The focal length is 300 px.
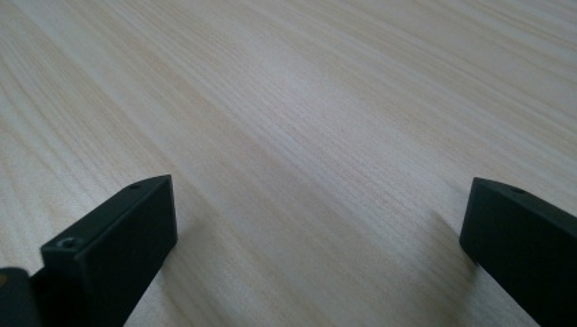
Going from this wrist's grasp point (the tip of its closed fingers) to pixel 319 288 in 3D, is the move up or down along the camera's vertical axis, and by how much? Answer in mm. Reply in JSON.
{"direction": "down", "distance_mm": 30}

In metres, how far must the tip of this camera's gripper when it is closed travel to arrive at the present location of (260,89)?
0.04

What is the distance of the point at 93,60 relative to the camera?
13.0 centimetres

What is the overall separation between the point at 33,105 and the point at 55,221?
5.5 centimetres

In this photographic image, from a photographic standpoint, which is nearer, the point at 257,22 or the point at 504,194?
the point at 504,194

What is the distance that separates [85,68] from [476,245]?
0.16m

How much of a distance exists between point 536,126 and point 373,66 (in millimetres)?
67

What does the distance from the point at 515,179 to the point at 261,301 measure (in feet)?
0.32

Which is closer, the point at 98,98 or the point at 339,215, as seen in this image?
the point at 339,215

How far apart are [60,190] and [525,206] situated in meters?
0.14

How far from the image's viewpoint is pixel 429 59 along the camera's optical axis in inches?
5.16

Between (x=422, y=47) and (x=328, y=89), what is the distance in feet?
0.17

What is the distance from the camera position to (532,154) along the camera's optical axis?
4.27 inches

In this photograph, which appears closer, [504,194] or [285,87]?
[504,194]

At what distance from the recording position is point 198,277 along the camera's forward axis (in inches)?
3.50

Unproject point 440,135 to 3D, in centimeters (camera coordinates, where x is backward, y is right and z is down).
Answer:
(-11.2, 5.8, -1.1)

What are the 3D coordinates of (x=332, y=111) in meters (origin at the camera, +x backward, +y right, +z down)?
(-0.117, 0.018, -0.021)

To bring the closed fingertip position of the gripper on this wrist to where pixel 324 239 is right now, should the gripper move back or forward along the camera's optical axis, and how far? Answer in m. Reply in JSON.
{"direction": "back", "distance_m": 0.018}

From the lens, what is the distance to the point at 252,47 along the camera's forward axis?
13.4 centimetres

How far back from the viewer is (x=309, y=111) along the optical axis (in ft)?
0.39

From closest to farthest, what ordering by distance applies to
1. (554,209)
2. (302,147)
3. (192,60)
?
(554,209)
(302,147)
(192,60)

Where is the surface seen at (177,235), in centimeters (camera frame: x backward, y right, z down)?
(-9.3, -3.5, 2.3)

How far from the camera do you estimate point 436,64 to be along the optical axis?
5.09 inches

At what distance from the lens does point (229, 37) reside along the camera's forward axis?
137 mm

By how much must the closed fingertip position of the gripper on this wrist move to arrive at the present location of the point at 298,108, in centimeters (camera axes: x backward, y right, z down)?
(-0.6, -0.5, -2.9)

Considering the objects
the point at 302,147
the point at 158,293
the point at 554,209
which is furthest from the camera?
the point at 302,147

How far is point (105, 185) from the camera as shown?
10.3 cm
